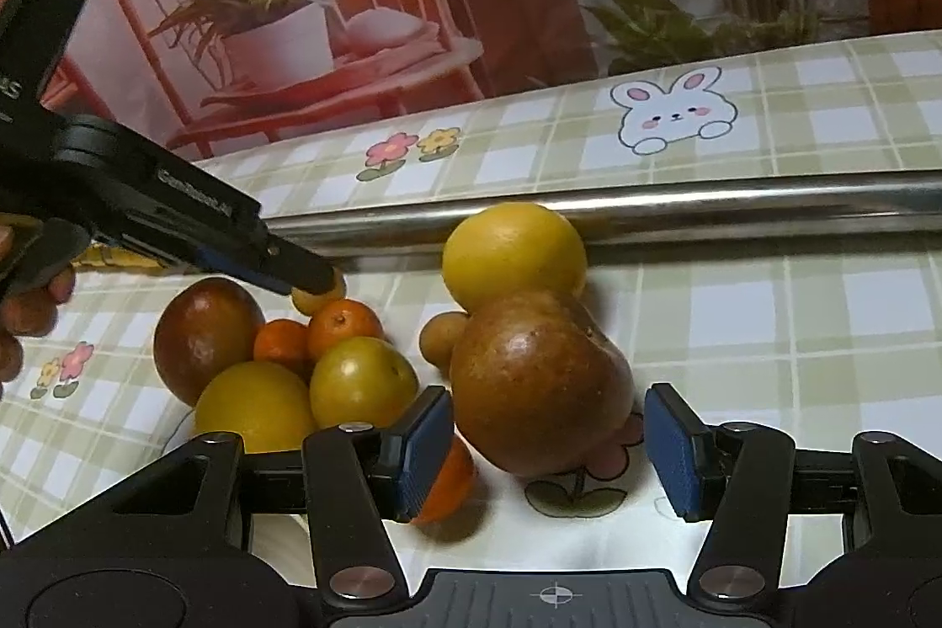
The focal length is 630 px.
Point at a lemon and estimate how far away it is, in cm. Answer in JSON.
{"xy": [515, 257], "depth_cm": 24.2}
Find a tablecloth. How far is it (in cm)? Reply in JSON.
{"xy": [873, 337], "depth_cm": 21.8}
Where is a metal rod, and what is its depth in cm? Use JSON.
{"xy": [831, 202], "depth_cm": 24.2}
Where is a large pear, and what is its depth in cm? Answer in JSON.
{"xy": [545, 391], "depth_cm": 18.9}
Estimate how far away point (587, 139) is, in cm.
36.9
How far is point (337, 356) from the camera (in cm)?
23.9
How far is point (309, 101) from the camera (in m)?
0.680
